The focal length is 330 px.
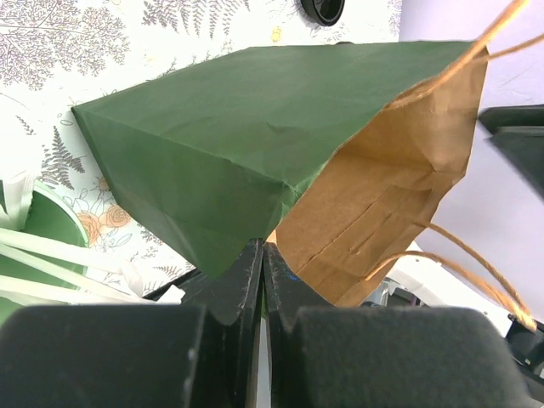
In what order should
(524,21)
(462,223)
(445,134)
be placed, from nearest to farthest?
(445,134), (524,21), (462,223)

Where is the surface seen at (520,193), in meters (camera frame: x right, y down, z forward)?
(0.492, -0.026, 0.634)

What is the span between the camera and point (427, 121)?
280 millimetres

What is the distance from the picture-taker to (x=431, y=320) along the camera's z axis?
3.2 centimetres

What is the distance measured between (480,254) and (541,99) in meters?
0.33

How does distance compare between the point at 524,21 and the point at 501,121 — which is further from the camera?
the point at 524,21

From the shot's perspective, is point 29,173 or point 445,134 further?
point 445,134

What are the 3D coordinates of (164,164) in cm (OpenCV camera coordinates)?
(-6.0, -2.5, 19.7)

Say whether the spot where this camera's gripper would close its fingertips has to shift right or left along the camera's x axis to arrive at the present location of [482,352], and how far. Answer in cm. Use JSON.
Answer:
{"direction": "right", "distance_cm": 2.1}

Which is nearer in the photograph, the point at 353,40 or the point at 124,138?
the point at 124,138

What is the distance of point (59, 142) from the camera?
0.30 metres

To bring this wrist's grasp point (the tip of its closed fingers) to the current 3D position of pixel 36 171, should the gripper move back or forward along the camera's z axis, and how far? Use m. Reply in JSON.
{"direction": "back", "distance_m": 0.019}

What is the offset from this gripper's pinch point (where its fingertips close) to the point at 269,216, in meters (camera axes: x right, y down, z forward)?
(0.003, -0.014, -0.015)

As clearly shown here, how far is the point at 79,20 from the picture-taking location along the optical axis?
0.29 meters

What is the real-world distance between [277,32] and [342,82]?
295 millimetres

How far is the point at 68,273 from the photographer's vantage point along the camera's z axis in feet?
0.62

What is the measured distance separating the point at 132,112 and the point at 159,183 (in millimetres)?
67

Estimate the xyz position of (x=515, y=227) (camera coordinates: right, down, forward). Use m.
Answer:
(0.502, 0.041, 0.660)

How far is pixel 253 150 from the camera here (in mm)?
145

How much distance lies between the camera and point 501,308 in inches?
20.03

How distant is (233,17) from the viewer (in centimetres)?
38.7

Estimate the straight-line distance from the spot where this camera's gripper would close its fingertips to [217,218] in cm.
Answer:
3.4

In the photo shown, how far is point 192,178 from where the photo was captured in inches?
6.91

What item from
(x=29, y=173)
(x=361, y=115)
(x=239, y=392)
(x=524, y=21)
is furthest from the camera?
(x=524, y=21)

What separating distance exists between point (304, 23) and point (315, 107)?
364mm

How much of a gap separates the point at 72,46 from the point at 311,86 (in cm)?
22.5

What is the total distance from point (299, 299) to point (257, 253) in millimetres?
42
